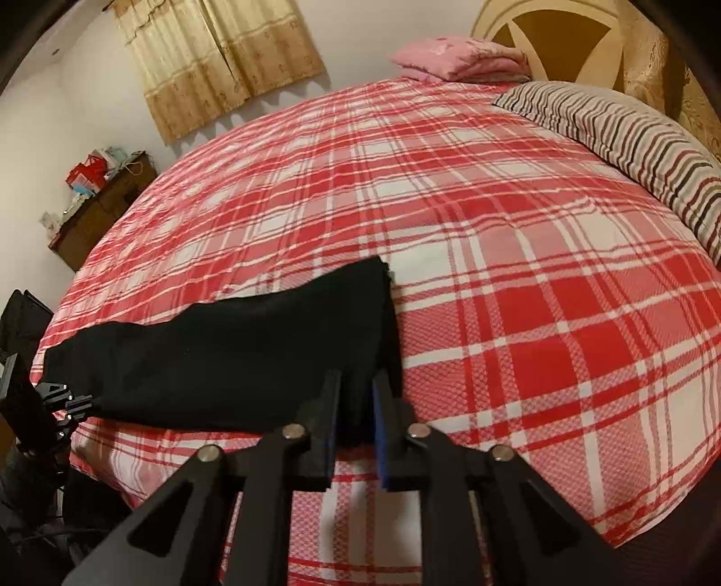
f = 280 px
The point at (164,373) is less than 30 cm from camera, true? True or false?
True
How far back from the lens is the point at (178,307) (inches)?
11.1
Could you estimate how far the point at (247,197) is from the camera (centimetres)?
41.2
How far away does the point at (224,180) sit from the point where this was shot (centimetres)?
52.5
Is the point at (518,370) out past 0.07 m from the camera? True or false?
True
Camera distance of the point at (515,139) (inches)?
12.6
